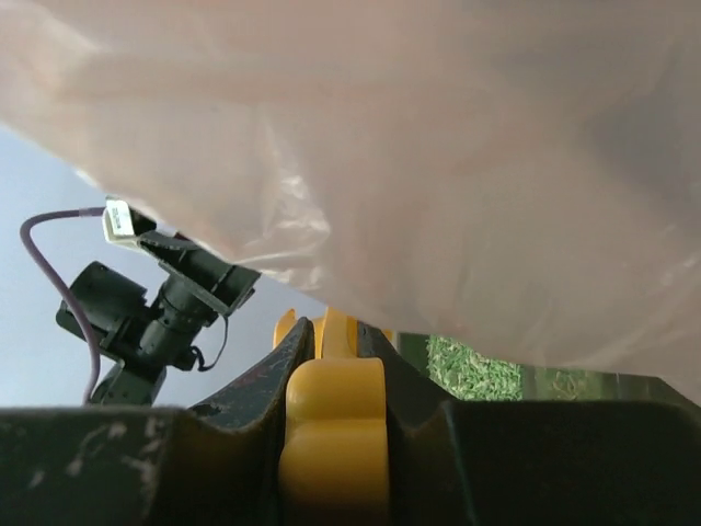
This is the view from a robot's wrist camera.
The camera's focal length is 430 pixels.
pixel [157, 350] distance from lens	43.4cm
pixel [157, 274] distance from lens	79.5cm
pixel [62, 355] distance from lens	74.0cm
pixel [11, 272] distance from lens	73.5cm
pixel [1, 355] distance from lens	72.0cm
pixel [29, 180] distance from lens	75.5cm
